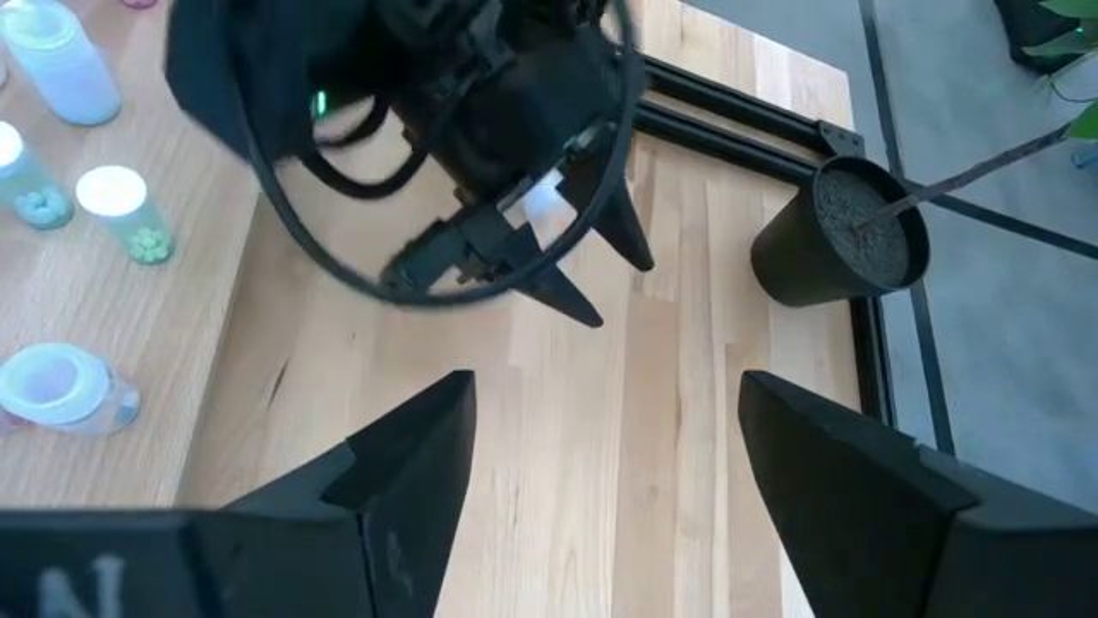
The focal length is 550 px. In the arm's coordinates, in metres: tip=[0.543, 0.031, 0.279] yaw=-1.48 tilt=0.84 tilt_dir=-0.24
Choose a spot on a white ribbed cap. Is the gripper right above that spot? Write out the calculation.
White ribbed cap: pixel (55, 378)
Spot straight below the gripper: (424, 506)
Gap right in the picture ≈ -0.168 m
Gap up in the picture ≈ 0.037 m
Picture right, in the arm's axes = (cos(yaw), sin(yaw)) = (cos(-1.48), sin(-1.48)) = (0.091, -0.996)
Picture up, in the arm's axes = (-sin(yaw), cos(yaw)) = (0.996, 0.091)
Move = gap right × picture right + gap up × picture up = -0.168 × (0.091, -0.996) + 0.037 × (0.996, 0.091) = (0.022, 0.171) m
Target = tip + move = (0.543, 0.031) + (0.022, 0.171) = (0.565, 0.202) m
Length of the move = √(0.022² + 0.171²) = 0.172 m
Lined up (within 0.02 m)? 0.172 ≥ 0.02, so no
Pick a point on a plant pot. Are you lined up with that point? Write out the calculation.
Plant pot: pixel (814, 268)
Spot straight below the gripper: (424, 506)
Gap right in the picture ≈ 0.288 m
Gap up in the picture ≈ 0.187 m
Picture right, in the arm's axes = (cos(yaw), sin(yaw)) = (cos(-1.48), sin(-1.48)) = (0.091, -0.996)
Picture up, in the arm's axes = (-sin(yaw), cos(yaw)) = (0.996, 0.091)
Move = gap right × picture right + gap up × picture up = 0.288 × (0.091, -0.996) + 0.187 × (0.996, 0.091) = (0.212, -0.270) m
Target = tip + move = (0.543, 0.031) + (0.212, -0.270) = (0.755, -0.239) m
Length of the move = √(0.212² + (-0.270)²) = 0.343 m
Lined up (within 0.02 m)? 0.343 ≥ 0.02, so no
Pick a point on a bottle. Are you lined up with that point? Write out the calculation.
Bottle: pixel (59, 59)
Spot straight below the gripper: (424, 506)
Gap right in the picture ≈ -0.219 m
Gap up in the picture ≈ 0.203 m
Picture right, in the arm's axes = (cos(yaw), sin(yaw)) = (cos(-1.48), sin(-1.48)) = (0.091, -0.996)
Picture up, in the arm's axes = (-sin(yaw), cos(yaw)) = (0.996, 0.091)
Move = gap right × picture right + gap up × picture up = -0.219 × (0.091, -0.996) + 0.203 × (0.996, 0.091) = (0.182, 0.237) m
Target = tip + move = (0.543, 0.031) + (0.182, 0.237) = (0.725, 0.268) m
Length of the move = √(0.182² + 0.237²) = 0.299 m
Lined up (within 0.02 m)? 0.299 ≥ 0.02, so no
